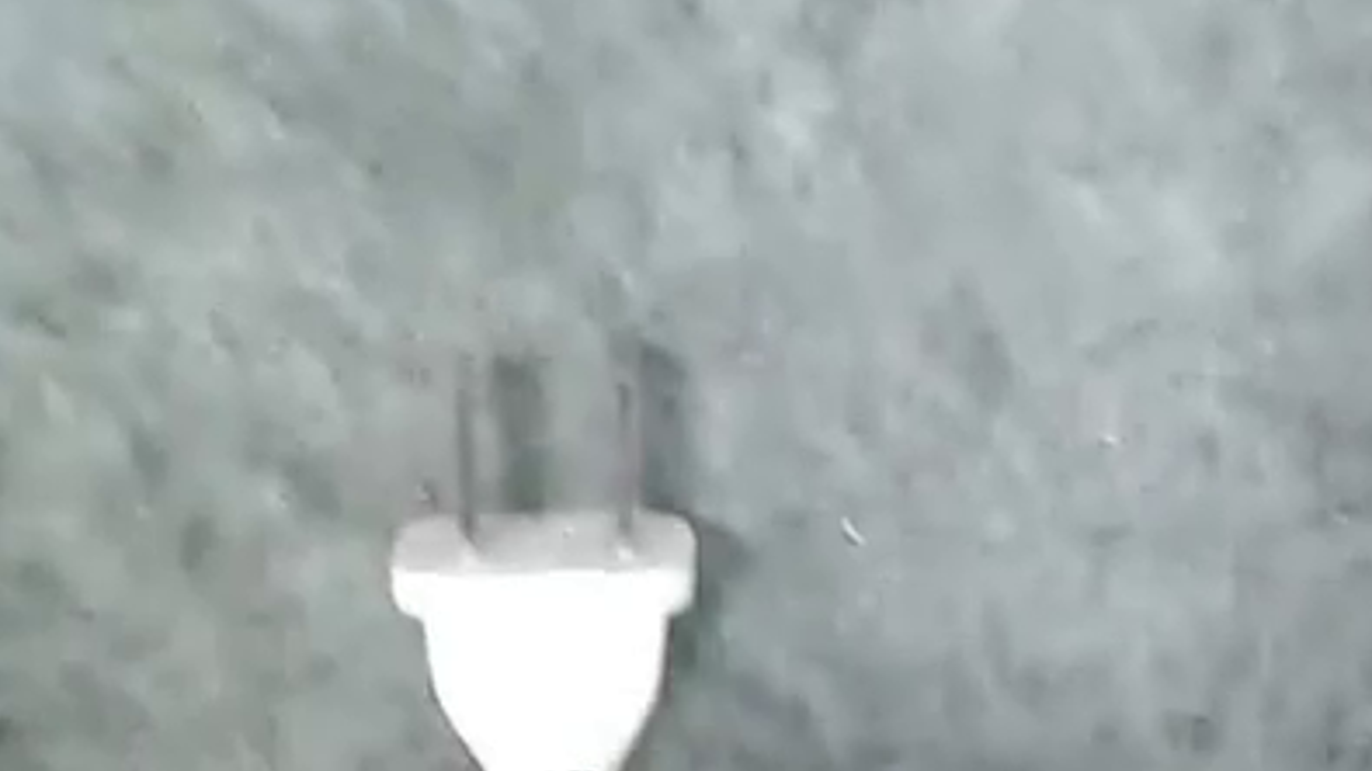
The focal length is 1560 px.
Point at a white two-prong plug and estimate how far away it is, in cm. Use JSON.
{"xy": [543, 609], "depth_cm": 13.1}
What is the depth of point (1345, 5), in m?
0.12
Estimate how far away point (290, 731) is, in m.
0.14
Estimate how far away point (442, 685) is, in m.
0.14
